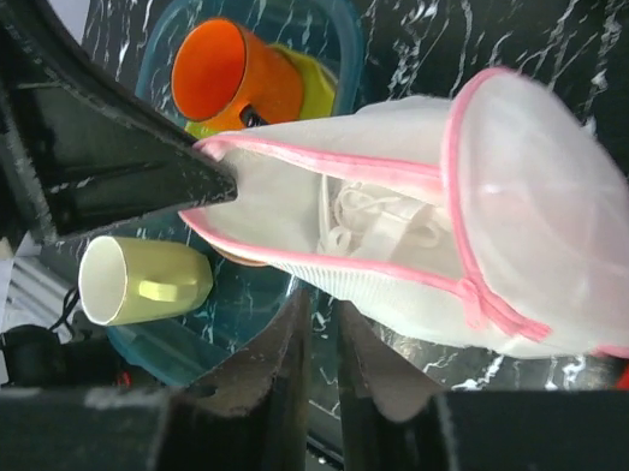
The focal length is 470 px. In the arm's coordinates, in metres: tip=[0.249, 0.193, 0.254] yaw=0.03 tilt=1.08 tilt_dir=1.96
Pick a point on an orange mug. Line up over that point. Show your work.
Orange mug: at (231, 67)
Going straight down, the gripper lands at: (502, 299)
Error right in the picture ~ -0.197 m
Error up in the picture ~ 0.203 m
Picture right, in the arm's axes = (cos(yaw), sin(yaw)) = (cos(0.03), sin(0.03)) = (1.000, 0.030)
Picture up, in the arm's axes = (-sin(yaw), cos(yaw)) = (-0.030, 1.000)
Move = error right * picture right + error up * picture up = -0.197 * (1.000, 0.030) + 0.203 * (-0.030, 1.000) = (-0.203, 0.197) m
Goal = tip + move = (0.249, 0.193) + (-0.203, 0.197) = (0.046, 0.390) m
Length of the move = sqrt((-0.203)**2 + 0.197**2) = 0.283 m
Already lined up (within 0.02 m)? 0.283 >= 0.02, so no
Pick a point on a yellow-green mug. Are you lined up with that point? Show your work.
Yellow-green mug: at (135, 280)
Going straight down, the gripper lands at: (502, 299)
Error right in the picture ~ -0.281 m
Error up in the picture ~ 0.018 m
Picture right, in the arm's axes = (cos(yaw), sin(yaw)) = (cos(0.03), sin(0.03)) = (1.000, 0.030)
Picture up, in the arm's axes = (-sin(yaw), cos(yaw)) = (-0.030, 1.000)
Move = error right * picture right + error up * picture up = -0.281 * (1.000, 0.030) + 0.018 * (-0.030, 1.000) = (-0.282, 0.010) m
Goal = tip + move = (0.249, 0.193) + (-0.282, 0.010) = (-0.033, 0.203) m
Length of the move = sqrt((-0.282)**2 + 0.010**2) = 0.282 m
Lined up (within 0.02 m)? 0.282 >= 0.02, so no
